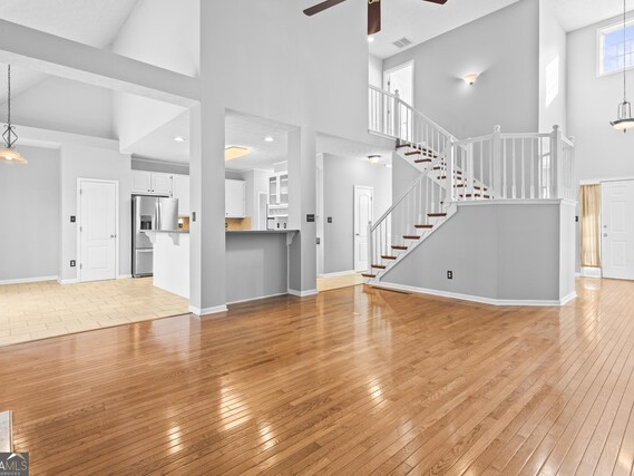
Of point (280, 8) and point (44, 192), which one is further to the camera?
point (44, 192)

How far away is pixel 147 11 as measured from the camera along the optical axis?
552cm

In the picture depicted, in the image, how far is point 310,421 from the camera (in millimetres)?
1992

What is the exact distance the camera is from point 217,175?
4470mm

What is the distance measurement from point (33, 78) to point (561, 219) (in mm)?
8772

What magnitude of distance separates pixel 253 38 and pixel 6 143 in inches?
202

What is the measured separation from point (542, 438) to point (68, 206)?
8.10 metres

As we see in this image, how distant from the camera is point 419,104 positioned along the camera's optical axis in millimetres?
8506

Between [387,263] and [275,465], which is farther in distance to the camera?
[387,263]

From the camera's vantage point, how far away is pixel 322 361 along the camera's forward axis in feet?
9.54

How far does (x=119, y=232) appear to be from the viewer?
745 cm

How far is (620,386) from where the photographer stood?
2481 millimetres

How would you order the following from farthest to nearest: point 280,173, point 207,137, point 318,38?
point 280,173
point 318,38
point 207,137

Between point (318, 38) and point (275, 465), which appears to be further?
point (318, 38)

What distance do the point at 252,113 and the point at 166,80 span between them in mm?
1165

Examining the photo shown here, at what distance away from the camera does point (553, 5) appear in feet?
22.8

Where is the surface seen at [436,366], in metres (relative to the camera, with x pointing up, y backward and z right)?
(-1.03, -2.81, 0.95)

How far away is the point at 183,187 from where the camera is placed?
334 inches

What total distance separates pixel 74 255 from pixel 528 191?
9010 millimetres

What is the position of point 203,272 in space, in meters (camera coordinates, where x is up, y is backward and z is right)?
(-0.43, -4.38, -1.43)

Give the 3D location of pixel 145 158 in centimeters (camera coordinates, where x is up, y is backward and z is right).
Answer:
(183, -805, -397)

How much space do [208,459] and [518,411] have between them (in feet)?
5.85

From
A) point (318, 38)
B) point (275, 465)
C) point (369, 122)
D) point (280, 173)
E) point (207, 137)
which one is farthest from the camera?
point (280, 173)
